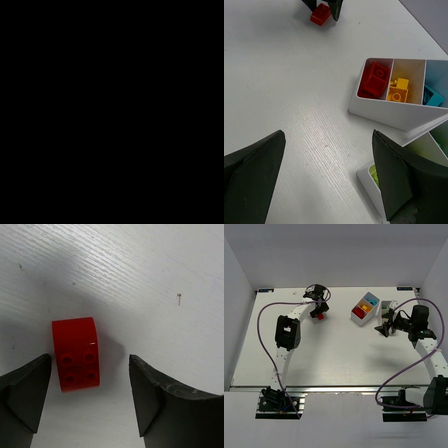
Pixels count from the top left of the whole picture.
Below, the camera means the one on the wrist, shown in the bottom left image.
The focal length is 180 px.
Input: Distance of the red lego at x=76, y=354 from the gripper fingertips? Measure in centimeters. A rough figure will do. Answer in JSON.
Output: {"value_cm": 2}
